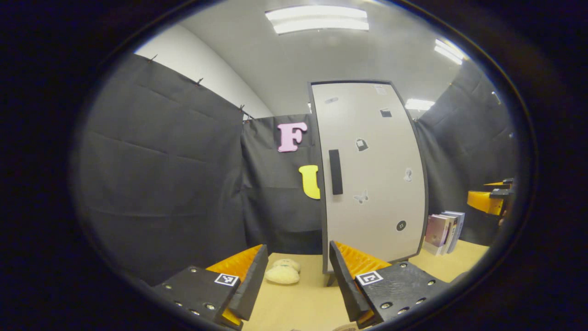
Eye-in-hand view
### Quick one: point <222, 82> nearer the lens than point <387, 138>? Write 1 for yes and 0 for no.
0

### Point <243, 88> is further than point <209, 251> by how much, in mm?
About 1603 millimetres.

### Estimate how far from the lens the tall pale cabinet door at <372, 183> is. I need it in mm.
About 426 millimetres.

### Is point <224, 131> or is point <258, 123> the farther one from the camera?
Point <258, 123>.

### Depth to point <343, 221>, please. I need it in mm.
About 426 millimetres.

### Work out how far the tall pale cabinet door at <372, 183> is from point <222, 82>. I need it in mm.
About 2447 millimetres.

